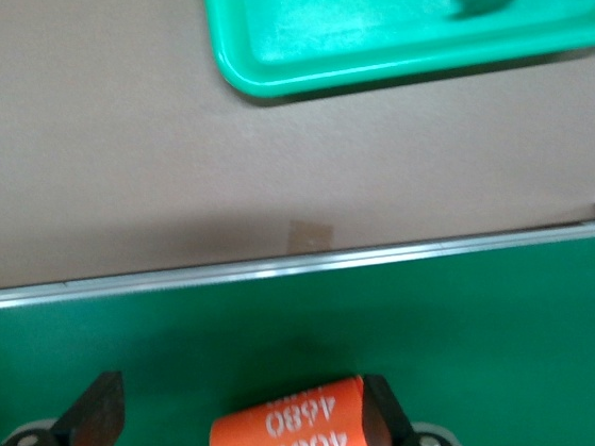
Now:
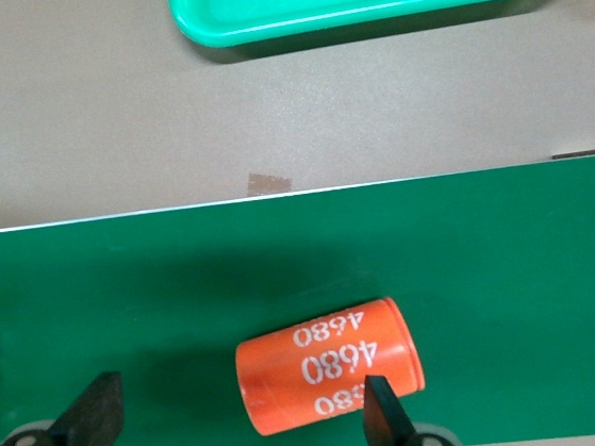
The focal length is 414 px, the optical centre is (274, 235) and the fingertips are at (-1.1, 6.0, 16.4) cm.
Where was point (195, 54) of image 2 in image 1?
[236, 97]
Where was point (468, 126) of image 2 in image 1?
[508, 172]
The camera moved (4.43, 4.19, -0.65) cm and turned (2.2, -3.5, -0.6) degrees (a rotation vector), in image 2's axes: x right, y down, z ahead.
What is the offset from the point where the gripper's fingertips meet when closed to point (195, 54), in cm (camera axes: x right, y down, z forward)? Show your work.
Match in image 1: (236, 97)
Lens distortion: small
Without the rotation = (236, 97) rotated by (-2.2, 3.5, 0.6) degrees = (263, 115)
Shift in x = 263 - 195 = 68 px
Pixels from centre = 263 - 274 = -11 px
Depth = (focal length × move right - pixels from centre × move ahead) / shift = (414 × 4.43 - (-11) × (-0.65)) / 68 = (1834.02 - 7.15) / 68 = 1826.87 / 68 = 26.9 cm
Right of the camera = (x - centre x) × depth / focal length = (195 - 274) × 26.9 / 414 = -5.1 cm
Down from the camera = (y - centre y) × depth / focal length = (54 - 235) × 26.9 / 414 = -11.8 cm
From the fingertips = (right, down, depth) - fingertips = (-5.1, -11.8, 26.9) - (-1.1, 6.0, 16.4) = (-4.0, -17.8, 10.5) cm
Between the fingers? no
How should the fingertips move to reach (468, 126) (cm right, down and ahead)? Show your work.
Match in image 1: (508, 172)
Lens distortion: small
Without the rotation = (508, 172) rotated by (-2.2, 3.5, 0.6) degrees = (542, 189)
Shift in x = 542 - 468 = 74 px
Pixels from centre = 542 - 274 = 268 px
Depth = (focal length × move right - pixels from centre × move ahead) / shift = (414 × 4.43 - 268 × (-0.65)) / 74 = (1834.02 - (-174.2)) / 74 = 2008.22 / 74 = 27.1 cm
Right of the camera ≈ 12.8 cm
Down from the camera ≈ -7.2 cm
From the fingertips = (right, down, depth) - fingertips = (12.8, -7.2, 27.1) - (-1.1, 6.0, 16.4) = (13.9, -13.2, 10.7) cm
Between the fingers? no
